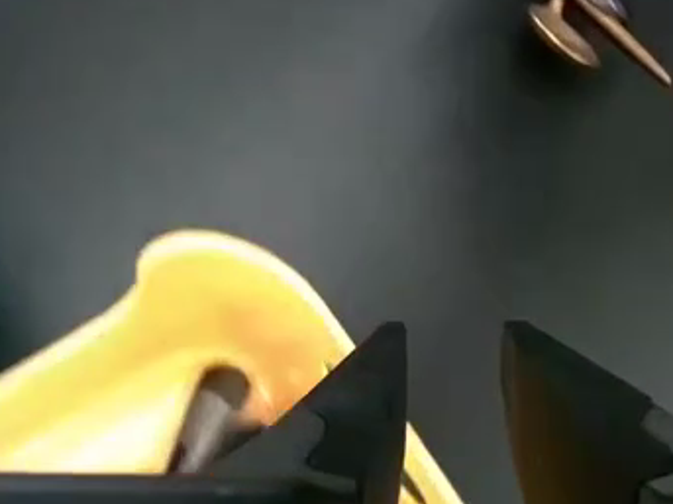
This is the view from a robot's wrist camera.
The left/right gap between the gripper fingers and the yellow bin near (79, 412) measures 11 cm left.
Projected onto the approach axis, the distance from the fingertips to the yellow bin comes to 8 cm.
